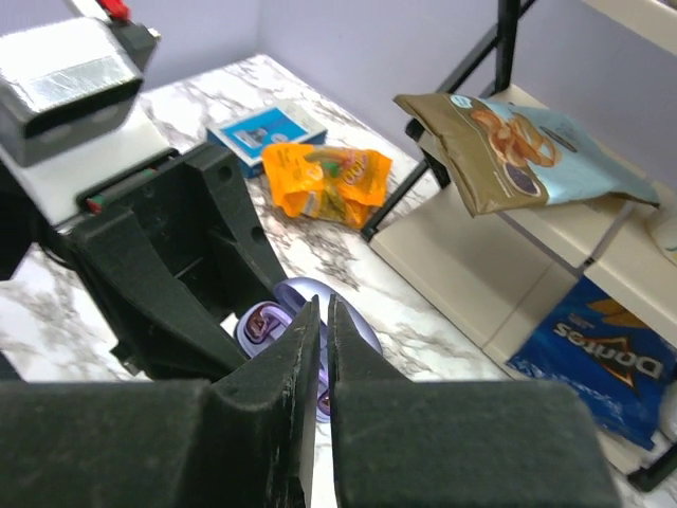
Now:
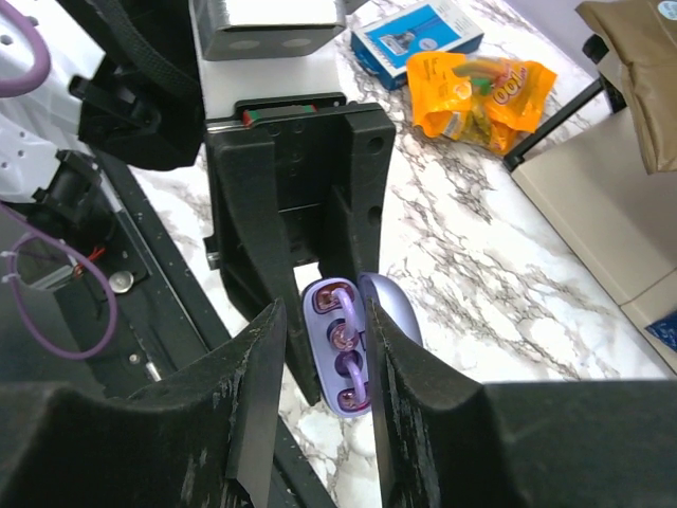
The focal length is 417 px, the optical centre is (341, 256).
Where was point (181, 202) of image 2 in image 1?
[13, 304]
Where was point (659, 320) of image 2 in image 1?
[514, 354]
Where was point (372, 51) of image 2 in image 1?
[228, 144]
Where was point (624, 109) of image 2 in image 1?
[449, 184]
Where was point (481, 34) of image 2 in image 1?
[325, 130]
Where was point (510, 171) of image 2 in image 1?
[368, 242]
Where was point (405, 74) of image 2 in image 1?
[261, 163]
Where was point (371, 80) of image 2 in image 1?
hidden
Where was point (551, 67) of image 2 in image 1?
[386, 154]
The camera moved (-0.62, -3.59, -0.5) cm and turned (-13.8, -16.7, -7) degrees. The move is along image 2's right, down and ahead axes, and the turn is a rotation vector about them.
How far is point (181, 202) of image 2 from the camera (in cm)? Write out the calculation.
In image 1: (13, 304)
Lens distortion: small
Without the rotation = (13, 304) rotated by (13.8, 16.7, 7) degrees = (177, 175)
Shift in y = 175 - 202 = -27 px
Pixels from centre = 175 - 256 = -81 px
Depth = (focal length * move down - pixels from centre * move ahead) / shift = (417 * (-3.59) - (-81) * (-0.5)) / (-27) = (-1497.03 - 40.5) / (-27) = -1537.53 / (-27) = 56.9 cm
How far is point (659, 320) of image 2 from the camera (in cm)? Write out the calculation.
In image 1: (514, 354)
Lens distortion: small
Without the rotation = (514, 354) rotated by (13.8, 16.7, 7) degrees = (661, 291)
Shift in y = 291 - 320 = -29 px
Pixels from centre = 291 - 256 = 35 px
Depth = (focal length * move down - pixels from centre * move ahead) / shift = (417 * (-3.59) - 35 * (-0.5)) / (-29) = (-1497.03 - (-17.5)) / (-29) = -1479.53 / (-29) = 51.0 cm
